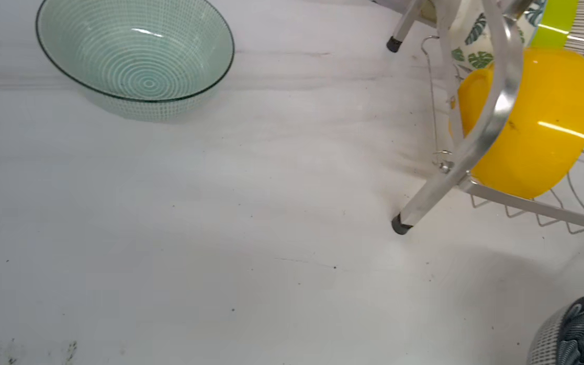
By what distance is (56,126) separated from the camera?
0.274 m

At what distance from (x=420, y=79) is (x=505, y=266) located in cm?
22.2

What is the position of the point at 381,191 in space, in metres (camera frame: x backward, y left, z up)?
(-0.311, -0.082, -0.008)

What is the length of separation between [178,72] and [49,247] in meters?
0.147

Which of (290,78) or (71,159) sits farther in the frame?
(290,78)

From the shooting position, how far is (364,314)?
25.3 cm

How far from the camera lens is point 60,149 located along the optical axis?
26.7cm

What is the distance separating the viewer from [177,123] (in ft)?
0.977

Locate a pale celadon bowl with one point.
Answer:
(134, 45)

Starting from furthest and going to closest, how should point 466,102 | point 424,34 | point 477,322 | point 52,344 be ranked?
point 424,34, point 477,322, point 466,102, point 52,344

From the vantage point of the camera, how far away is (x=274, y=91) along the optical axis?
0.339m

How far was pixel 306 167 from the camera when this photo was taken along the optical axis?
1.002 ft

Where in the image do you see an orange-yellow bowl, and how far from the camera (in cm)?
(542, 127), 20.5 cm

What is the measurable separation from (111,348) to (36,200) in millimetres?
100

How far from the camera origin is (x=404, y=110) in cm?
37.2

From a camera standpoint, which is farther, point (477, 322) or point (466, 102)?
point (477, 322)

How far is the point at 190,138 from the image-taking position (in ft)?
0.965

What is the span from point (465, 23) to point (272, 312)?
10.69 inches

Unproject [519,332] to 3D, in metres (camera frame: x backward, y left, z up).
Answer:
(-0.272, -0.195, -0.120)
